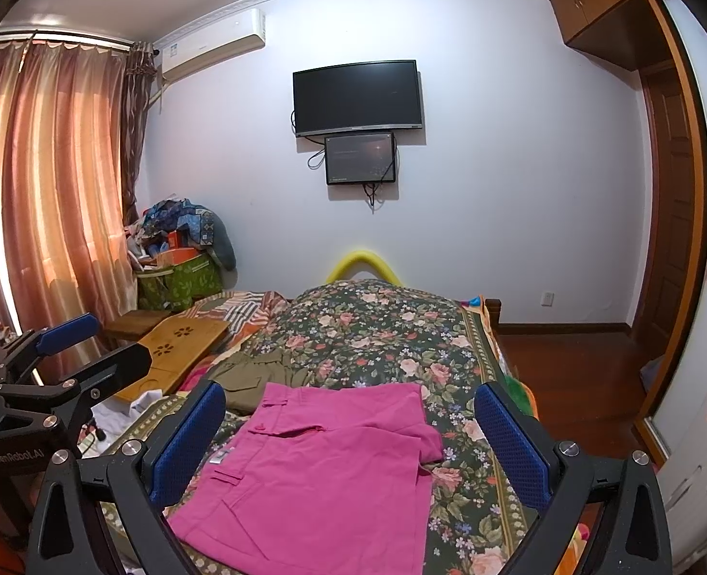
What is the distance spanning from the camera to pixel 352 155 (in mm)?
1537

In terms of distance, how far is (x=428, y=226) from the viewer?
1.68 m

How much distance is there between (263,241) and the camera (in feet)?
6.15

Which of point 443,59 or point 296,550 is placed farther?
point 443,59

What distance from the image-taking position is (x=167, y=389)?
0.68 metres

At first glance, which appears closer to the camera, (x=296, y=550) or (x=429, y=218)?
(x=296, y=550)

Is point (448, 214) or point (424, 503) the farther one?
point (448, 214)

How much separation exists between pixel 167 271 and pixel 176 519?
1.63 meters

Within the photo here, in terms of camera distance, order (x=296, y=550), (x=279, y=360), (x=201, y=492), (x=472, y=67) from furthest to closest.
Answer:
(x=472, y=67) → (x=279, y=360) → (x=201, y=492) → (x=296, y=550)

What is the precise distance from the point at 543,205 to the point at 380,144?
1.04 m

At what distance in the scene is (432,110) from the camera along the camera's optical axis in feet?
4.72

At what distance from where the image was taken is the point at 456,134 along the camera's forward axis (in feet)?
4.80

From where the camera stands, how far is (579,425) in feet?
3.21

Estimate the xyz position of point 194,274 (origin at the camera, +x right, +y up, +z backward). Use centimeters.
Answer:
(-98.9, 8.8, -167.6)

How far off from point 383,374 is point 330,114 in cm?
146.0

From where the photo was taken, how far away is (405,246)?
1.74 meters

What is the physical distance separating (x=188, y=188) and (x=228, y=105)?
65.4cm

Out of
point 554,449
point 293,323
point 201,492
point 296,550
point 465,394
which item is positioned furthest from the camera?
point 293,323

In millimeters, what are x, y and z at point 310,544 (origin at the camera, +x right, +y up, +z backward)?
(-44, -268, -223)

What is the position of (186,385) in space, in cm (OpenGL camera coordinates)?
(-42.2, -24.4, -64.1)

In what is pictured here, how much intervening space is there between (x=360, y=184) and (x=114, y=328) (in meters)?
1.56

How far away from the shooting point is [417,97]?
1.37 metres

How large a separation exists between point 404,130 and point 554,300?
4.711 ft
